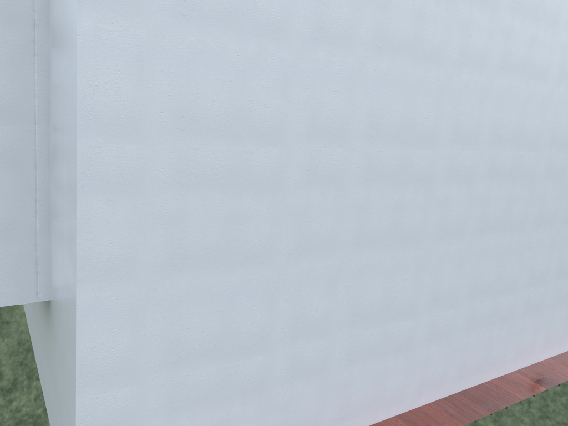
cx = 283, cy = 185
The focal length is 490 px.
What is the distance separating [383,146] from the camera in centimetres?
237

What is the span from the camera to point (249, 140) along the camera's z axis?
1985mm

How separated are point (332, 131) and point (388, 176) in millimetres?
422

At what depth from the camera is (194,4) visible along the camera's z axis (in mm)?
1772

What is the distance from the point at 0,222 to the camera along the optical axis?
86.1 inches

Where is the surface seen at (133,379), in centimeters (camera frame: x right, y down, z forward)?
(-58, 75, 190)

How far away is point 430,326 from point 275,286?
113 cm

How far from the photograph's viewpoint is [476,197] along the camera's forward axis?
2823 mm

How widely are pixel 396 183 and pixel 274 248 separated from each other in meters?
0.74

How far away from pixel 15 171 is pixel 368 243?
1.67 meters

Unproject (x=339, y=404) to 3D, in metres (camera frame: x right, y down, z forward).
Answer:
(0.28, 1.12, 2.52)

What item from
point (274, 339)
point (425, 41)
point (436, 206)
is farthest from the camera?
point (436, 206)

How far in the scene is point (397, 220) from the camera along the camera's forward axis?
2.51 m

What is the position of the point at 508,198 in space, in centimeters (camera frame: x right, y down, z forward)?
(136, 8, 299)

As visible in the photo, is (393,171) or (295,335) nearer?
(295,335)

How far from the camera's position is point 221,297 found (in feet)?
6.69

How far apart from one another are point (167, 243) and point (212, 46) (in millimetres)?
760

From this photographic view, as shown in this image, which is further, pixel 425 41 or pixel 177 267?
pixel 425 41

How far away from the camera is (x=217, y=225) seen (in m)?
1.97

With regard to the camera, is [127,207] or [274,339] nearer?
[127,207]

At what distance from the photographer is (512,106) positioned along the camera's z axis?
2854 mm

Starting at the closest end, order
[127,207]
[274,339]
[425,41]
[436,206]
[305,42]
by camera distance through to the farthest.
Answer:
[127,207] → [305,42] → [274,339] → [425,41] → [436,206]

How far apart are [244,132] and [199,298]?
2.28ft
